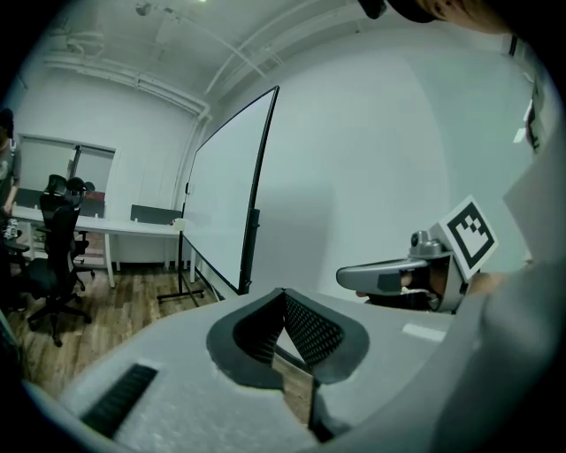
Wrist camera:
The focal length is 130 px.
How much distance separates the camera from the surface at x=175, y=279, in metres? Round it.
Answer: around 1.58 m
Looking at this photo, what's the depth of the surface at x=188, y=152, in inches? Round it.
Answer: around 76 in
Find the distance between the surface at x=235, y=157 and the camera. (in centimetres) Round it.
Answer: around 56 cm
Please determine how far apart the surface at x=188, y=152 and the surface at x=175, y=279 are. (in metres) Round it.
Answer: around 2.13 m
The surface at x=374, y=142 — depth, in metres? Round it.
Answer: around 0.62 m
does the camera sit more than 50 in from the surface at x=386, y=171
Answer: no
